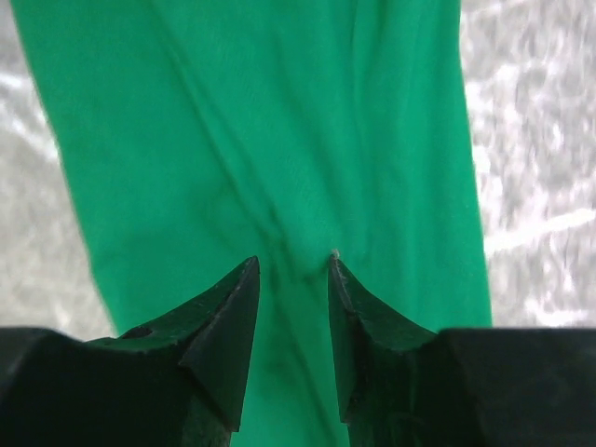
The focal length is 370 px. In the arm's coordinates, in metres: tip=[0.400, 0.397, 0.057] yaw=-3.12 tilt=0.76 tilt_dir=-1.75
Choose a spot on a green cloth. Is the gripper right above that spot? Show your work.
Green cloth: pixel (282, 130)
Spot straight below the gripper: (284, 254)
Gap right in the picture ≈ -0.002 m
Gap up in the picture ≈ 0.057 m
Picture right, in the arm's axes = (cos(yaw), sin(yaw)) = (cos(-3.12), sin(-3.12)) = (-1.000, -0.022)
Picture up, in the arm's axes = (-sin(yaw), cos(yaw)) = (0.022, -1.000)
Move = gap right · picture right + gap up · picture up = -0.002 · (-1.000, -0.022) + 0.057 · (0.022, -1.000) = (0.003, -0.057) m
Target = tip + move = (0.400, 0.397) + (0.003, -0.057) = (0.403, 0.340) m
Distance to move = √(0.003² + (-0.057)²) = 0.057 m
Lined up (within 0.02 m)? 0.057 ≥ 0.02, so no
